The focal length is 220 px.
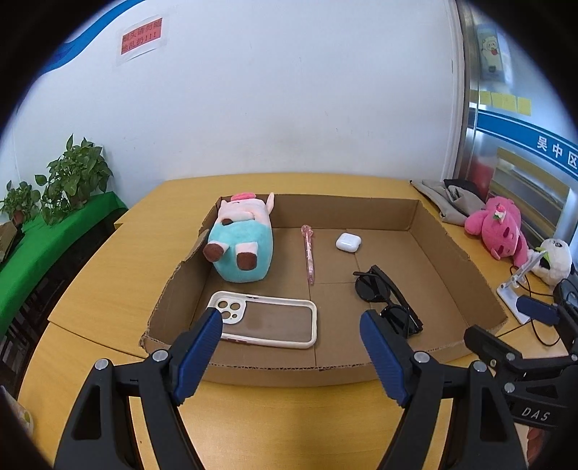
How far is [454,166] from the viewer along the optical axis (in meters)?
0.804

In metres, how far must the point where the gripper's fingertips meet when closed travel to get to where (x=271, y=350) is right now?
0.155

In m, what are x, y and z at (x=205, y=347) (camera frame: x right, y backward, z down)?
(-0.038, -0.087, 0.044)

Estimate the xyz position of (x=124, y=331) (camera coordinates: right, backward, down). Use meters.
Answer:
(-0.260, -0.258, 0.127)

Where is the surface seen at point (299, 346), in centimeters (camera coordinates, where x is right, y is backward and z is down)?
(1.1, -25.4, 11.8)

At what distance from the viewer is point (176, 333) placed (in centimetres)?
23.7

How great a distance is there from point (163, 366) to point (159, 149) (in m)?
1.010

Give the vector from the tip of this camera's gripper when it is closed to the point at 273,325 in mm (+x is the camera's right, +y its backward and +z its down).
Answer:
(-22, -153, 65)

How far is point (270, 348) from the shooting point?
0.257 meters

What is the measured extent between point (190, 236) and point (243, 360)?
1.095 ft

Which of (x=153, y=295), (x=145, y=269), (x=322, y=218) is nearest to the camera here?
(x=153, y=295)

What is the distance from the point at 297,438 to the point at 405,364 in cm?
18.8

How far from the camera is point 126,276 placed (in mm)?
358

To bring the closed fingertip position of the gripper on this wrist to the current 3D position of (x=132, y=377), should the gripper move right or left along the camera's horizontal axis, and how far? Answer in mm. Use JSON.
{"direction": "left", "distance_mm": 57}

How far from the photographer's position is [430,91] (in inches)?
24.41

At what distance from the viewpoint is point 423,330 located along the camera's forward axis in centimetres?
26.7

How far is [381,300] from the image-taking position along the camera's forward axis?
1.032ft

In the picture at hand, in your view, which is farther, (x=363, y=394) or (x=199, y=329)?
(x=363, y=394)

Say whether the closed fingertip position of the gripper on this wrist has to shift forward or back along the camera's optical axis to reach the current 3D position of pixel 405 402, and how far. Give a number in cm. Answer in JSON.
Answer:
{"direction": "back", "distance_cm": 7.6}

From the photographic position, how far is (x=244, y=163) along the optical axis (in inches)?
33.30

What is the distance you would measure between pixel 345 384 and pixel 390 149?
0.898 metres

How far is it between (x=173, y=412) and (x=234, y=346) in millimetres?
227

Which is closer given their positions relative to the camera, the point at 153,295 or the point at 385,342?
the point at 385,342

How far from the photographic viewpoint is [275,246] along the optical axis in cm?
42.8

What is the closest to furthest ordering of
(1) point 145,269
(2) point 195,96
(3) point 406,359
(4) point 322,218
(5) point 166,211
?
1. (3) point 406,359
2. (1) point 145,269
3. (4) point 322,218
4. (5) point 166,211
5. (2) point 195,96

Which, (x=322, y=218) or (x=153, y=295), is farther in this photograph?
(x=322, y=218)

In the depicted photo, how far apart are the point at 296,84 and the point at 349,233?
62.0 cm
